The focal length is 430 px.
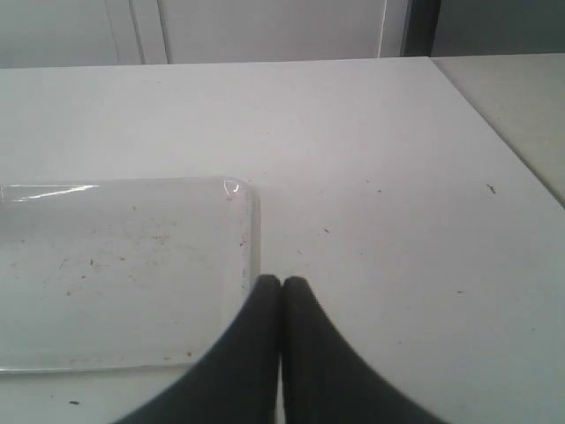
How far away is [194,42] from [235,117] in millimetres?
555

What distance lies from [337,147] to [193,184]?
16.3 centimetres

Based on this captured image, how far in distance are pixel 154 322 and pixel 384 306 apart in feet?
0.524

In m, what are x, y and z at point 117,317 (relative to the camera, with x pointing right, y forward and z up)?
(-0.114, 0.306, -0.088)

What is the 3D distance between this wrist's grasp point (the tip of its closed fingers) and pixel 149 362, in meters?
0.193

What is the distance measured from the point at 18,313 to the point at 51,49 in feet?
2.916

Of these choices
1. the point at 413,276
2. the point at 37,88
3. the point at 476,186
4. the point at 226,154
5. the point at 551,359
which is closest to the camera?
the point at 551,359

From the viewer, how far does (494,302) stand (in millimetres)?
306

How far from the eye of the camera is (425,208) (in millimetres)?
393

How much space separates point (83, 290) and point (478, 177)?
1.199ft

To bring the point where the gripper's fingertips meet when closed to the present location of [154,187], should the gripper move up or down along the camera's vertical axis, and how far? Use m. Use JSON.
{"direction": "up", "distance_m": 0.036}

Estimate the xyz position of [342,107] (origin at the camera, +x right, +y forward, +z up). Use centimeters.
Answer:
(8.0, 56.5, 11.0)

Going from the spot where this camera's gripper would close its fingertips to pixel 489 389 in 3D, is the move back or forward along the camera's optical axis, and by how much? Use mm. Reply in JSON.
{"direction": "forward", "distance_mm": 136}

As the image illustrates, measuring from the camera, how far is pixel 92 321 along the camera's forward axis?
0.999 feet

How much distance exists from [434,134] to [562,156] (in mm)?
128

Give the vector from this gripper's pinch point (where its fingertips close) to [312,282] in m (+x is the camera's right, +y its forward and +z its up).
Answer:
(0.025, 0.206, -0.036)

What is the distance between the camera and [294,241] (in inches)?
14.29

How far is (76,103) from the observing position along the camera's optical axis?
599 mm

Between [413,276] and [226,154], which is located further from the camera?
[226,154]

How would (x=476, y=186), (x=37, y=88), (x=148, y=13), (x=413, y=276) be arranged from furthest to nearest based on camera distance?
(x=148, y=13)
(x=37, y=88)
(x=476, y=186)
(x=413, y=276)

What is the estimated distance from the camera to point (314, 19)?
3.254 feet

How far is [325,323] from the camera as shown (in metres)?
0.089

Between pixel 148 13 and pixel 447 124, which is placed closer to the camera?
pixel 447 124

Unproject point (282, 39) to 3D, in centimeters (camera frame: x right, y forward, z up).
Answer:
(0.5, 101.7, 35.5)

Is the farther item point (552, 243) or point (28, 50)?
point (28, 50)

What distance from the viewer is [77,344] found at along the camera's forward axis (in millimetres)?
289

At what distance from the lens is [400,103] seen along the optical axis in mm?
566
